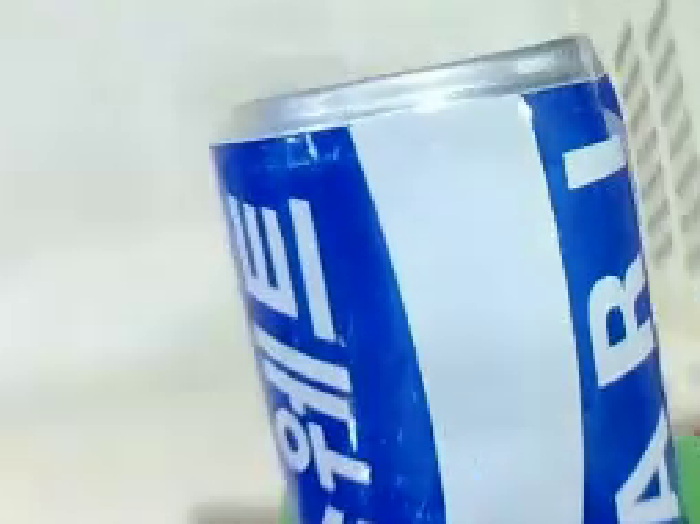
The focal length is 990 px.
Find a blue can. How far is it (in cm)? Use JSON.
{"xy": [434, 224], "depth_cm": 10.0}
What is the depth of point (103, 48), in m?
0.379
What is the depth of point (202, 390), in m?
0.380
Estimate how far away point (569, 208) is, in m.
0.104
